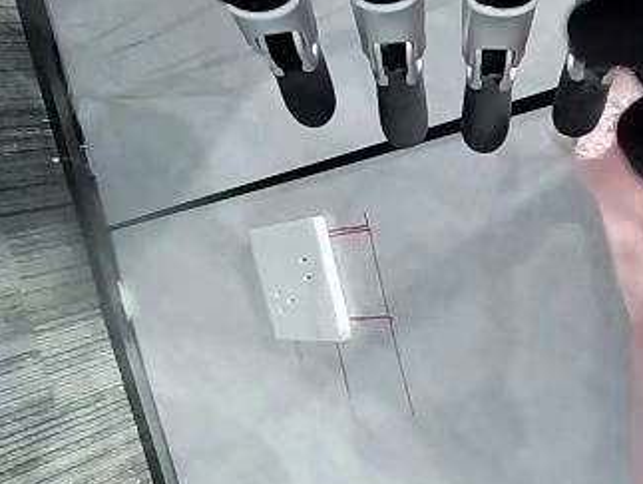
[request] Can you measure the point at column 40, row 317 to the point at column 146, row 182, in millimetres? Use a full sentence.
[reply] The actual distance between the point at column 40, row 317 and the point at column 146, row 182 is close to 180mm.
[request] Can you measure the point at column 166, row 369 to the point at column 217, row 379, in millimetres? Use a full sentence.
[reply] The actual distance between the point at column 166, row 369 and the point at column 217, row 379 is close to 107mm.
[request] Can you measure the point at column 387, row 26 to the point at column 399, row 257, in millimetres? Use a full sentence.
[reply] The actual distance between the point at column 387, row 26 and the point at column 399, row 257 is close to 253mm.
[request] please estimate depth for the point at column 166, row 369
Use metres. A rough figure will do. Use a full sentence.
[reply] The range from the camera to the point at column 166, row 369 is 0.71m.
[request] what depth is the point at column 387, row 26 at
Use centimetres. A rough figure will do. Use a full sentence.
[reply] The point at column 387, row 26 sits 16cm from the camera.
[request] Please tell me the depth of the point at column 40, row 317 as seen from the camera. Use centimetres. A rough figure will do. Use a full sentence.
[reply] Measured from the camera, the point at column 40, row 317 is 71cm away.
